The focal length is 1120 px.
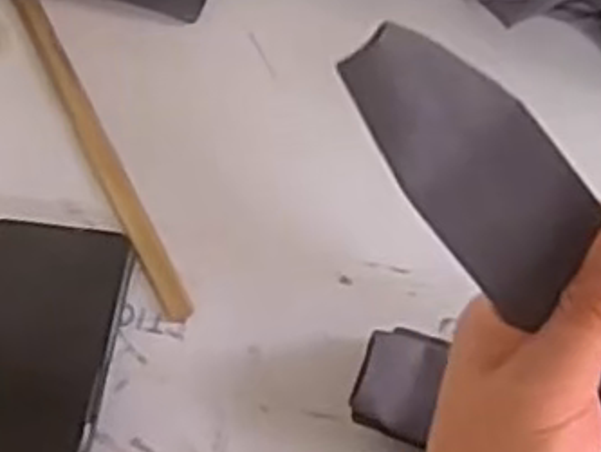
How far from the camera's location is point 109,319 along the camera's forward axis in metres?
0.569

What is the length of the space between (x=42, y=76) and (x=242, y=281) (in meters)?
0.166

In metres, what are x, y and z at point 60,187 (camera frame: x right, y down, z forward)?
(-0.127, -0.020, 0.610)

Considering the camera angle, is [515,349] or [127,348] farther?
[127,348]

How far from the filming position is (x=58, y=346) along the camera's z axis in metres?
0.564

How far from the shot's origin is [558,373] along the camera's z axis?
317 mm

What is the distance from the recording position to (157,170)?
611mm

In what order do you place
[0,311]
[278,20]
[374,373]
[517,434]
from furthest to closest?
[278,20], [0,311], [374,373], [517,434]

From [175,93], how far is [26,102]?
0.269ft

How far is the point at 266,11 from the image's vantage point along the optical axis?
64.3 cm

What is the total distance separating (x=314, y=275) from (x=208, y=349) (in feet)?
0.222

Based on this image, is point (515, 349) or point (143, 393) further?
point (143, 393)

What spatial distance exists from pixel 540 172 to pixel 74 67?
37.6cm

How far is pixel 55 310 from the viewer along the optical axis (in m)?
0.572

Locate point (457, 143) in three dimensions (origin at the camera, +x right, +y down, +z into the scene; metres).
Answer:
(0.046, -0.024, 0.324)

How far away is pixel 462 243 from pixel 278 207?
0.281 meters

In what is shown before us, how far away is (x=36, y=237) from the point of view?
59.3 cm

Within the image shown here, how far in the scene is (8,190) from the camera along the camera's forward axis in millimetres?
609

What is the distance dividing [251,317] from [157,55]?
0.161 m

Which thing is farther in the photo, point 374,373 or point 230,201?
point 230,201

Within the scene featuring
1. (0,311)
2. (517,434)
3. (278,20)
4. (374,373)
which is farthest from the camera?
(278,20)

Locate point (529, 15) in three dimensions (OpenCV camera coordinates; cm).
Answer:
(12.7, -11.6, 61.2)

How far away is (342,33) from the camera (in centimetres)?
63.4
